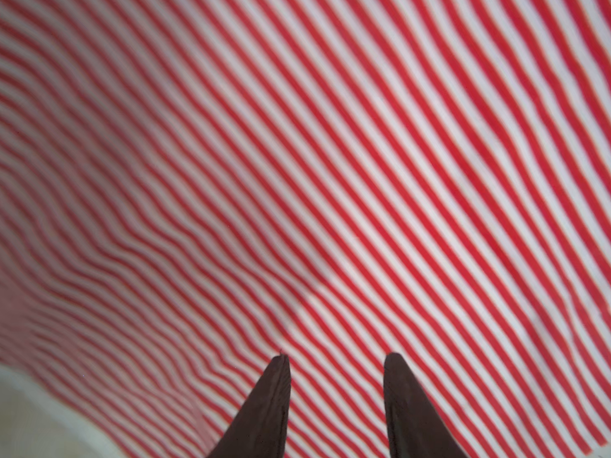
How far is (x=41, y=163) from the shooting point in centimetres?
14.8

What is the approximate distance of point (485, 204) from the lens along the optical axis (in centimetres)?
12.4

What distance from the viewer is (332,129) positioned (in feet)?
0.407

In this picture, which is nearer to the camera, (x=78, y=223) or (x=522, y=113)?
(x=522, y=113)

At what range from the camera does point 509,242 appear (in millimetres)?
127

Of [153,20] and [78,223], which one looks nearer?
[153,20]

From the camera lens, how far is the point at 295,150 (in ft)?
0.424

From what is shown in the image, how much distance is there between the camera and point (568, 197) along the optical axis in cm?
11.8

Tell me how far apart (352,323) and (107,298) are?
0.448 feet

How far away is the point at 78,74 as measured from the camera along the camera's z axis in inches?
5.25

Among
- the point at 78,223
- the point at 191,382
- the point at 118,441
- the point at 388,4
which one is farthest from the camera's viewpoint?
the point at 118,441

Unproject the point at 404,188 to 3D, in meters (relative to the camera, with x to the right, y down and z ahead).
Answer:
(0.047, -0.018, 0.127)

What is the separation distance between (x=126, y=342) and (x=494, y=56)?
0.232m

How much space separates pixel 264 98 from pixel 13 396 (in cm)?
23.6

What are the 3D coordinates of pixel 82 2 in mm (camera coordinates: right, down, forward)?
(-94, -90, 124)

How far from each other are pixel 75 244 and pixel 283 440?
0.471 feet

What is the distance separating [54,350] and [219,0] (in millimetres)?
203

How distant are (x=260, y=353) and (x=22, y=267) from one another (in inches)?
5.36

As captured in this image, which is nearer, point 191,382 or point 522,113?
point 522,113

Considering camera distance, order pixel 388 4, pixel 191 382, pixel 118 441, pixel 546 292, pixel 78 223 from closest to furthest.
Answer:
1. pixel 388 4
2. pixel 546 292
3. pixel 78 223
4. pixel 191 382
5. pixel 118 441

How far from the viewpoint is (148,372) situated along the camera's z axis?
179mm

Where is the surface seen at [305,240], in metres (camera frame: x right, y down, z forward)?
(0.001, 0.005, 0.141)

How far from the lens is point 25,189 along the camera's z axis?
0.154 metres
